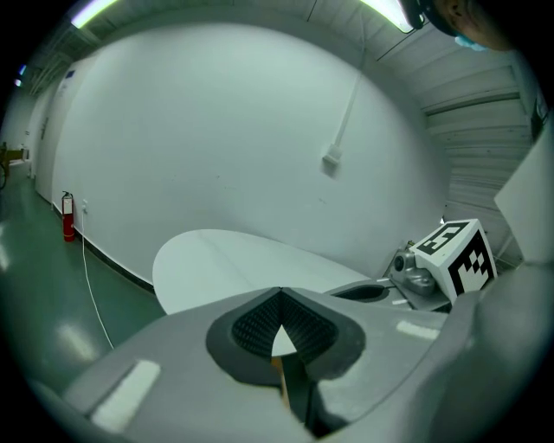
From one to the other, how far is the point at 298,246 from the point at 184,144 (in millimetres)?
857

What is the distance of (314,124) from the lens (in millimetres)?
618

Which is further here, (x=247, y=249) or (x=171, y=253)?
(x=247, y=249)

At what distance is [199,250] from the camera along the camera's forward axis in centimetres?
35.2

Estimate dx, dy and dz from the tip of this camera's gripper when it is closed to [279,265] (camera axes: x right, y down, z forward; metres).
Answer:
(-0.004, 0.107, 0.368)

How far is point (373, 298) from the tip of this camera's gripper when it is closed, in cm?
10.5

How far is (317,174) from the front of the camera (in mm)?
689

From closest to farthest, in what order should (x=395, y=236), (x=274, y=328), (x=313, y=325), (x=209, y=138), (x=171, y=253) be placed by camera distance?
1. (x=313, y=325)
2. (x=274, y=328)
3. (x=171, y=253)
4. (x=209, y=138)
5. (x=395, y=236)

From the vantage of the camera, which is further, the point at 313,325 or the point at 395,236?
the point at 395,236

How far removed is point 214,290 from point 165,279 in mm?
104

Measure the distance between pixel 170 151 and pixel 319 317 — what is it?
34.93 inches

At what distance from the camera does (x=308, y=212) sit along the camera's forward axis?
73.2cm

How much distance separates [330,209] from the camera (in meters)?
0.749

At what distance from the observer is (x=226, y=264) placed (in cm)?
34.9

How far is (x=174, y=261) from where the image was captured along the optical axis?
25.9 cm

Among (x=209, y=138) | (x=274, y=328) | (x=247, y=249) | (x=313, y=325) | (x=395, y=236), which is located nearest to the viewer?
(x=313, y=325)

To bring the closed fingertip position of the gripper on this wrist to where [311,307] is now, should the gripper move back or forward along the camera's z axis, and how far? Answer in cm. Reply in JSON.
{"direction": "back", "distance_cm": 3.7}

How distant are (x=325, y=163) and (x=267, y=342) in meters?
0.790

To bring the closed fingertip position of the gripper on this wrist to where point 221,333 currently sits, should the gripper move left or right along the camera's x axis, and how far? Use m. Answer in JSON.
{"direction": "left", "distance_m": 0.034}

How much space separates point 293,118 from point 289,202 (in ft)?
1.537

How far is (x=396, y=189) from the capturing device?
0.802 meters

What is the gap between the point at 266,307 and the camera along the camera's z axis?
85 millimetres

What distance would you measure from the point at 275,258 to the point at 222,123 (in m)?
0.719

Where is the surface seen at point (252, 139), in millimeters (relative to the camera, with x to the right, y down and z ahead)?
(-132, -426, 598)

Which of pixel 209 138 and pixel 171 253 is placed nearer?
pixel 171 253

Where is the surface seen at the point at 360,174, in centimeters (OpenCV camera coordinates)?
(52.6, -30.9, 72.7)

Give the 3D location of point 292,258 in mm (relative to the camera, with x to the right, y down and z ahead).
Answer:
(65, 165, 591)
